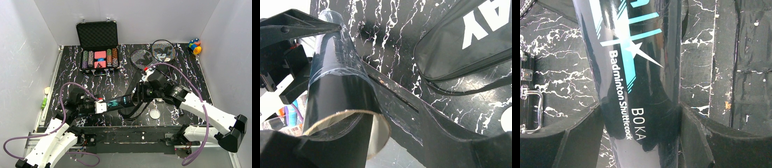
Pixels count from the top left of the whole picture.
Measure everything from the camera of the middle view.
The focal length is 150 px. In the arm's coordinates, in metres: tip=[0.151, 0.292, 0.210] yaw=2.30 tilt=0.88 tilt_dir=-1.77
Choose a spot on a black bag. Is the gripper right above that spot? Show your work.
Black bag: pixel (487, 38)
Spot straight below the gripper: (396, 105)
Error right in the image ~ 0.052 m
Error up in the image ~ 0.078 m
Image right, in the arm's axes = (cos(yaw), sin(yaw)) = (cos(2.30), sin(2.30)) = (-0.666, 0.746)
Image up, in the arm's axes = (-sin(yaw), cos(yaw)) = (-0.746, -0.666)
Move = error right * image right + error up * image up = 0.052 * (-0.666, 0.746) + 0.078 * (-0.746, -0.666) = (-0.093, -0.013) m
New position = tip + move = (0.151, 0.292) + (-0.093, -0.013) = (0.058, 0.279) m
Length of the move = sqrt((-0.093)**2 + (-0.013)**2) = 0.094 m
Lined up (within 0.02 m)? 0.094 >= 0.02, so no
